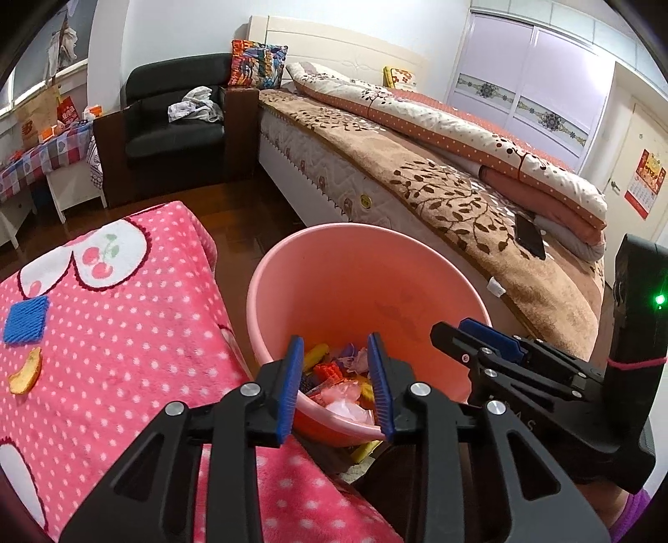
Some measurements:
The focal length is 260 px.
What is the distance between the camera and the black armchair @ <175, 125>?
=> 0.994 metres
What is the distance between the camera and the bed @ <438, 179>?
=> 0.502 metres
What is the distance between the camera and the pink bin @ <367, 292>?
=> 0.339 metres
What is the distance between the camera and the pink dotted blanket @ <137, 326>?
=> 0.180 metres
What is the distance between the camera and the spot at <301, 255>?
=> 0.261 metres
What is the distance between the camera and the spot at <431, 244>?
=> 0.476 metres
